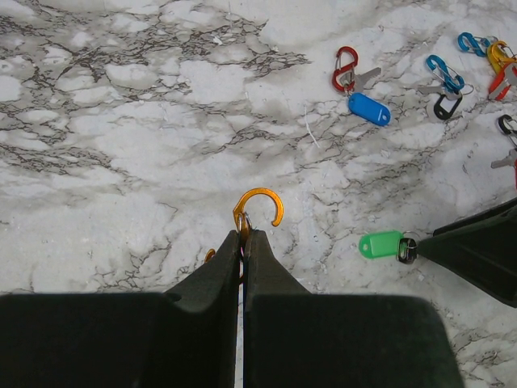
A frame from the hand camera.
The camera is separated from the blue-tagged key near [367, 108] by 31 cm.
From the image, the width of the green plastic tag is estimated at 2 cm.
